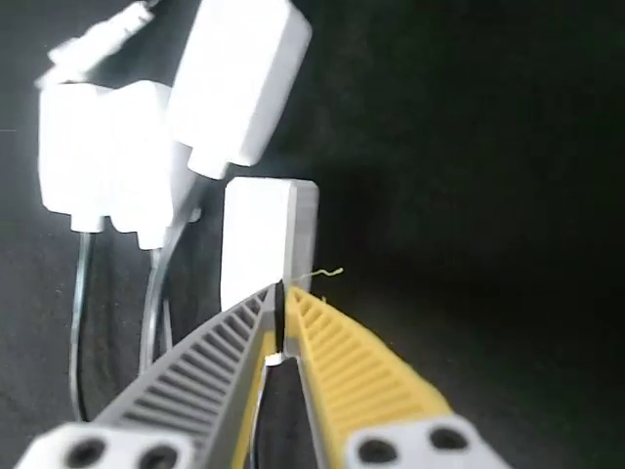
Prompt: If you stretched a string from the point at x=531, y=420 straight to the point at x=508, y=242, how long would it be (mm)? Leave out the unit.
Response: 53

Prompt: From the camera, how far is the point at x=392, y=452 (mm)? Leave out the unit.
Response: 70

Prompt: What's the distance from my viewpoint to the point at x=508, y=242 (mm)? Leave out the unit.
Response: 129

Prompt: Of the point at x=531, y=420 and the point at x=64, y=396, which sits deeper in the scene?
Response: point at x=64, y=396

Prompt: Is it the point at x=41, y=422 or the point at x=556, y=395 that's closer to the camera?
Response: point at x=556, y=395

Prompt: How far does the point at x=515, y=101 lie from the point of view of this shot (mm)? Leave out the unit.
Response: 125

